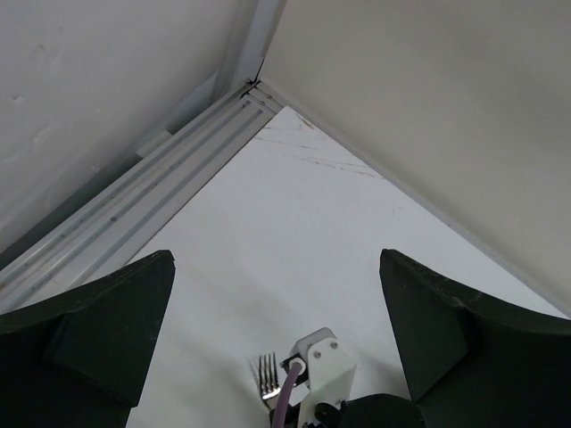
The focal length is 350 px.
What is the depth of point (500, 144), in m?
0.585
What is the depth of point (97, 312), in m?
0.092
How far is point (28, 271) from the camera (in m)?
0.411
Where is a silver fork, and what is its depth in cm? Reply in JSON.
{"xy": [268, 379], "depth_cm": 43.2}
